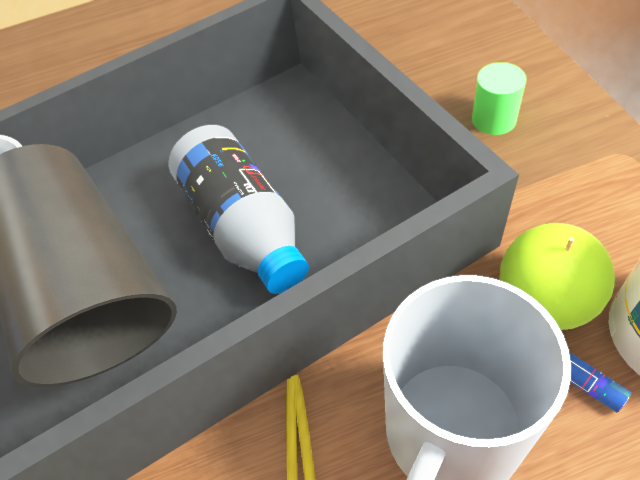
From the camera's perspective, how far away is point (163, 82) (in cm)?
46.2

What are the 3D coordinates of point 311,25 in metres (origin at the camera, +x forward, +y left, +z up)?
(0.462, 0.007, 0.169)

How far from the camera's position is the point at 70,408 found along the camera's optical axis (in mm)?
363

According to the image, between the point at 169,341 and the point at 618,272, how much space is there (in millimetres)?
295

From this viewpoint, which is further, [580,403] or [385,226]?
[385,226]

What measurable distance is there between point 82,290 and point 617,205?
1.147 ft

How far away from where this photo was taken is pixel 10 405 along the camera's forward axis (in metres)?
0.369

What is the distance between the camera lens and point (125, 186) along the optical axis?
463 millimetres

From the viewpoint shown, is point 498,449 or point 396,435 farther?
point 396,435

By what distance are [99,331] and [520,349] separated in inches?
9.12

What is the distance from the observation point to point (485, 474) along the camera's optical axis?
0.873 feet

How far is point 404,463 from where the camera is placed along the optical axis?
1.009ft

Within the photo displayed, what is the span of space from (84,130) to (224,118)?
11.1cm

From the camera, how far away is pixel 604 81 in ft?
5.873

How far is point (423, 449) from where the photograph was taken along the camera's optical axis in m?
0.244

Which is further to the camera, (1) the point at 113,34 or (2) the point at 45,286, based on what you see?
(1) the point at 113,34

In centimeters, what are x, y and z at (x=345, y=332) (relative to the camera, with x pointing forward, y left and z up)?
(36.1, -1.6, -5.7)
